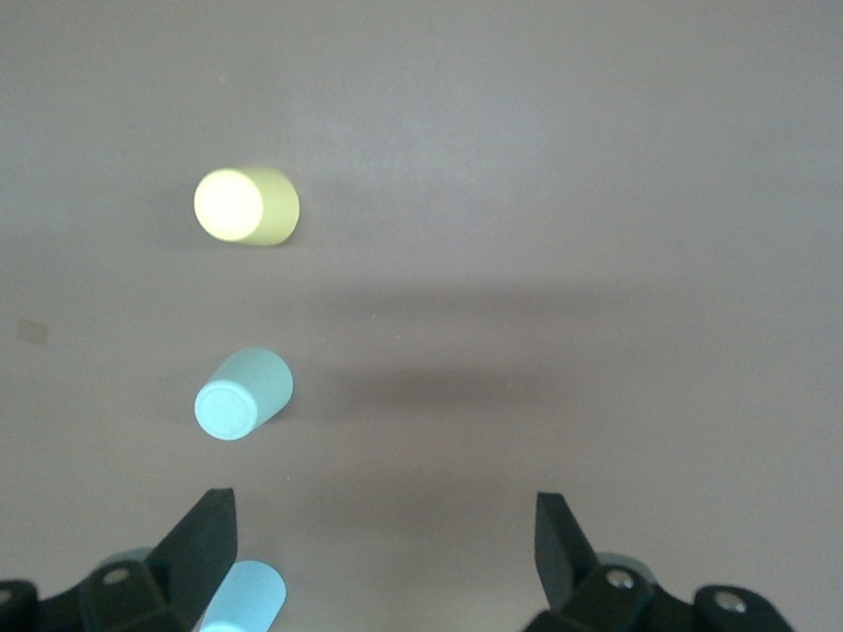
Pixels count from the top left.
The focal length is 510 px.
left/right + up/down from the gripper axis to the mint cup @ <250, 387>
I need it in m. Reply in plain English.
The alignment correction needed for the mint cup @ <250, 387> in the gripper's own frame is 0.140 metres left and 0.035 metres down.
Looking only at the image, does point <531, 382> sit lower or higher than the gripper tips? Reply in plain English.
Point <531, 382> is higher in the image.
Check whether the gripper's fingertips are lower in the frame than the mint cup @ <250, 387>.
Yes.
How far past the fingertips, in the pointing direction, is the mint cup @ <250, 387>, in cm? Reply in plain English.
In the gripper's forward direction, the gap from the tips to the mint cup @ <250, 387> measures 28.6 centimetres.
